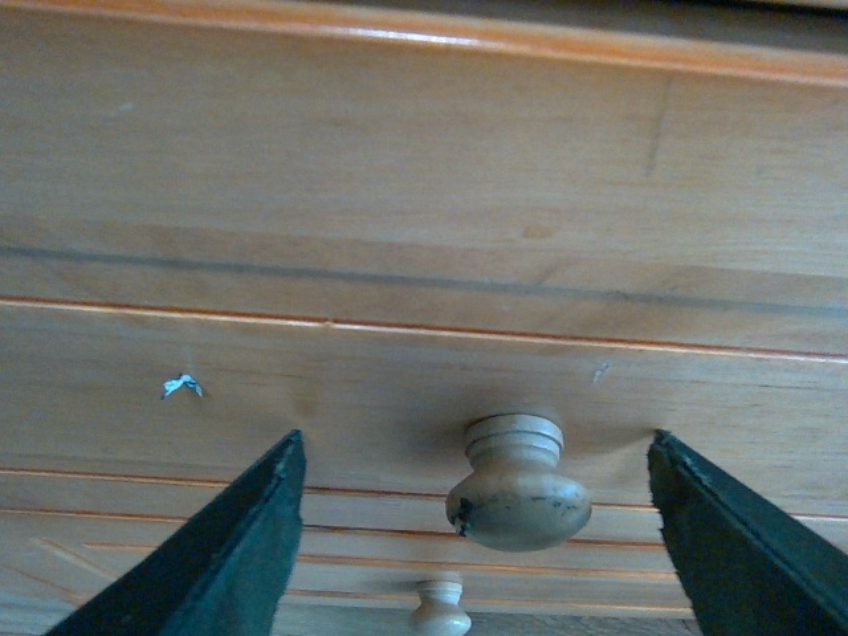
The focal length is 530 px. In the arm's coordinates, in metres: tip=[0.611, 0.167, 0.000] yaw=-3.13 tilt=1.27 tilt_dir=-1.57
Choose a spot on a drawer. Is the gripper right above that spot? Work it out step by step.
Drawer: pixel (346, 399)
Going straight down, the gripper lands at: (466, 442)
Error right in the picture ≈ -0.022 m
Error up in the picture ≈ 0.000 m
Picture right, in the arm's axes = (cos(yaw), sin(yaw)) = (cos(-3.13), sin(-3.13)) = (-1.000, -0.012)
Picture up, in the arm's axes = (-sin(yaw), cos(yaw)) = (0.012, -1.000)
Move = error right * picture right + error up * picture up = -0.022 * (-1.000, -0.012) + 0.000 * (0.012, -1.000) = (0.022, 0.000) m
New position = tip + move = (0.611, 0.167) + (0.022, 0.000) = (0.633, 0.167) m
Distance to move = sqrt(0.022^2 + 0.000^2) = 0.022 m
Lined up (within 0.02 m)? 0.022 >= 0.02, so no
